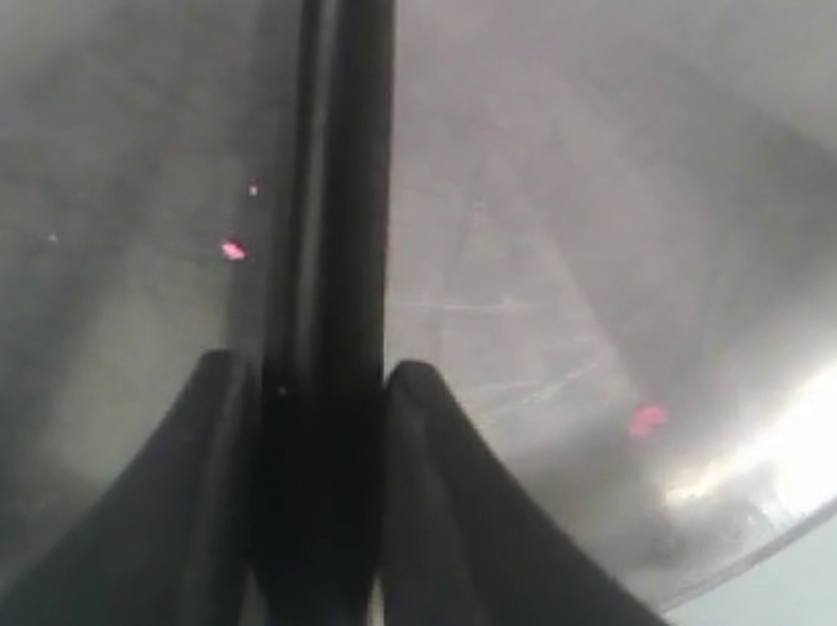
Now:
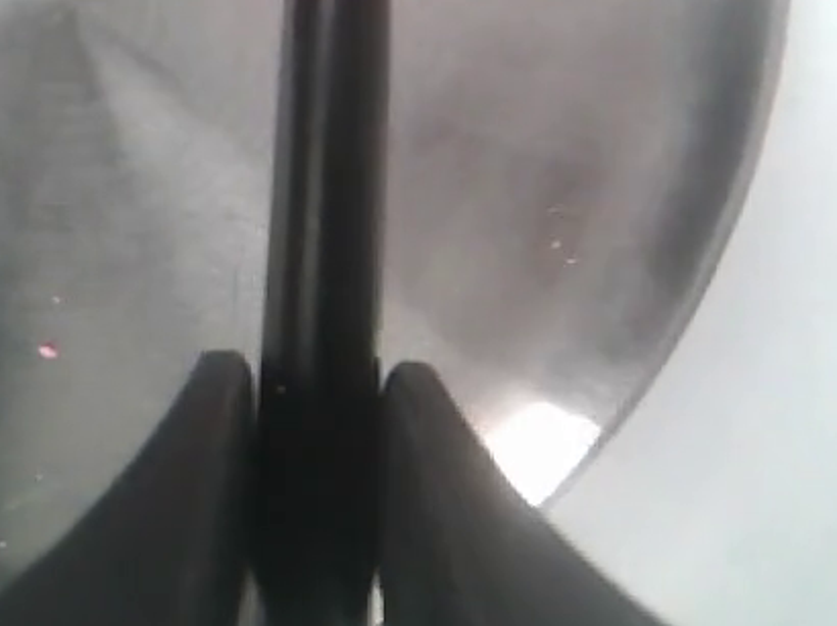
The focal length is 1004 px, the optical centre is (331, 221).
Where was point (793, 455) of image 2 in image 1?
out of view
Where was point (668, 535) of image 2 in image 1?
out of view
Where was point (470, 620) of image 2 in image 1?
on the gripper
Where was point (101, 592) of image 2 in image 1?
on the gripper
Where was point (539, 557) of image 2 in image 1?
on the gripper
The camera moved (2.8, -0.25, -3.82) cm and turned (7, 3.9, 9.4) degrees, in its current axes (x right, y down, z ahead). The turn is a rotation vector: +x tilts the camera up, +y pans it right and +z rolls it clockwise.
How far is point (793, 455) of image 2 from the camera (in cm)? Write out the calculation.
In image 1: out of view, so can't triangulate
Depth ≈ 21.6 cm
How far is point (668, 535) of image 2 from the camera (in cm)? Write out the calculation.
In image 1: out of view, so can't triangulate
Depth ≈ 21.2 cm
